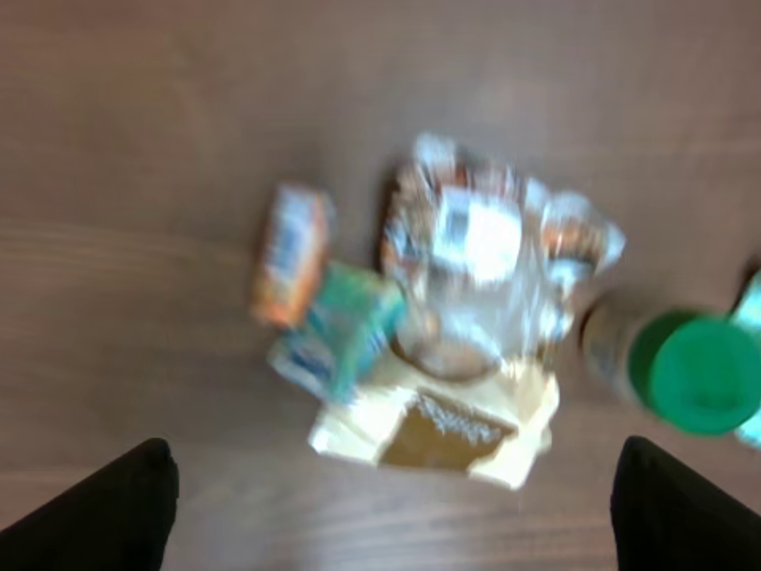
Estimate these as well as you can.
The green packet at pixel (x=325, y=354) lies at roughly 0.285 m from the camera.
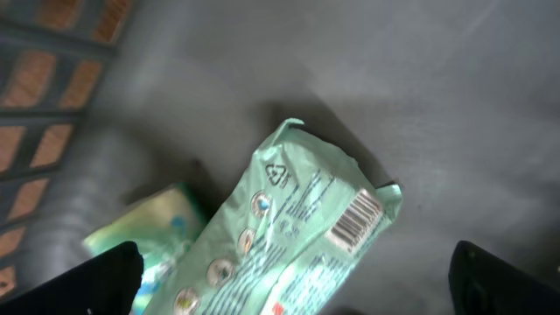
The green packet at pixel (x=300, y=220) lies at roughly 0.127 m from the camera.
